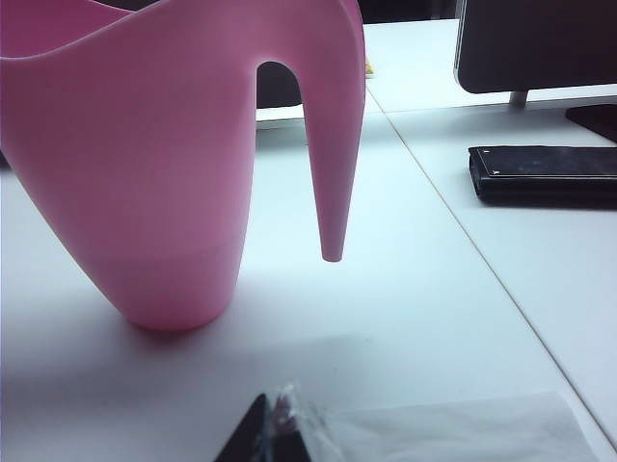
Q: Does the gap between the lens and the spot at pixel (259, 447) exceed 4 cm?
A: Yep.
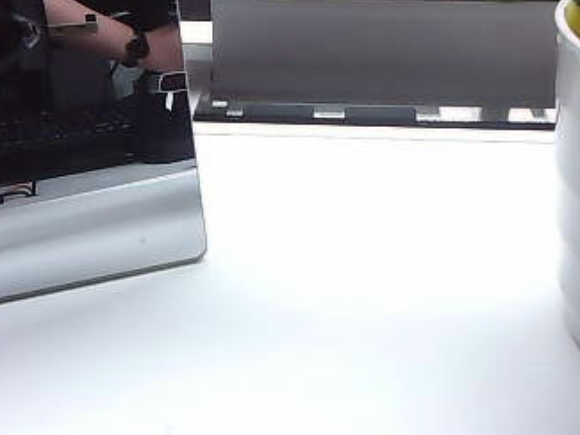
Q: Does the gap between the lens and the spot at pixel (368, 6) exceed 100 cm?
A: Nope.
